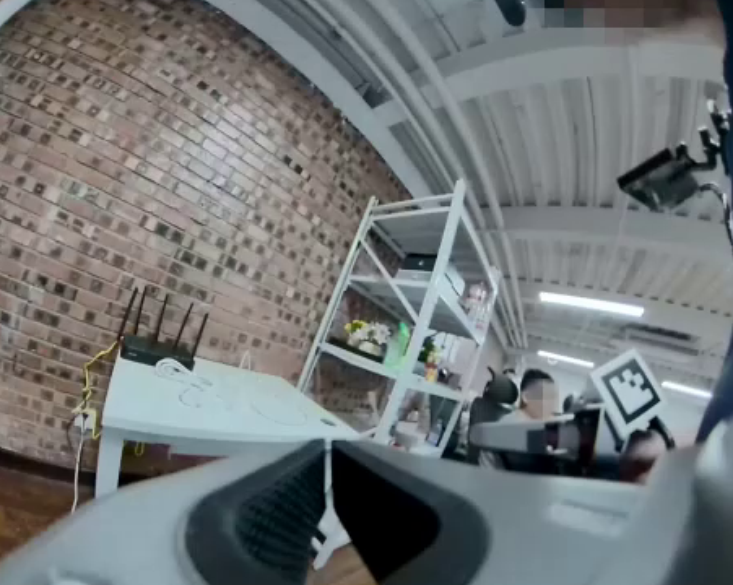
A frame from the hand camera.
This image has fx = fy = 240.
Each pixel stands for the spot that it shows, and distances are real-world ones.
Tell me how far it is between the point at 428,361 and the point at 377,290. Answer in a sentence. The distance is about 491 millimeters.
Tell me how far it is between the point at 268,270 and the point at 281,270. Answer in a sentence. The distance is about 72 millimeters.
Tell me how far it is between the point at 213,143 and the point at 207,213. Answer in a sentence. The distance is about 317 millimeters.
